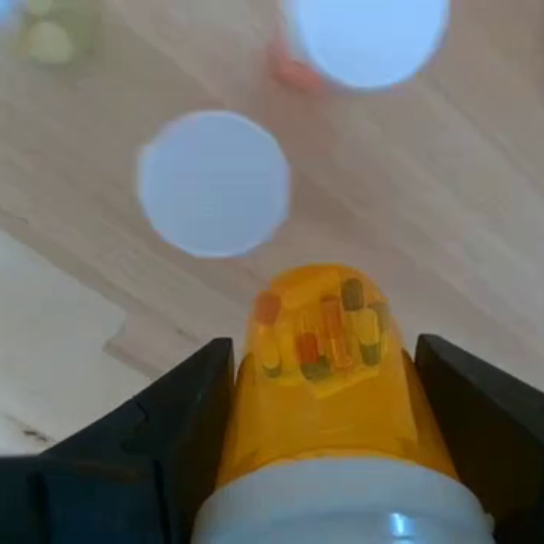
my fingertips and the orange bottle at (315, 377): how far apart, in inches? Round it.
about 1 in
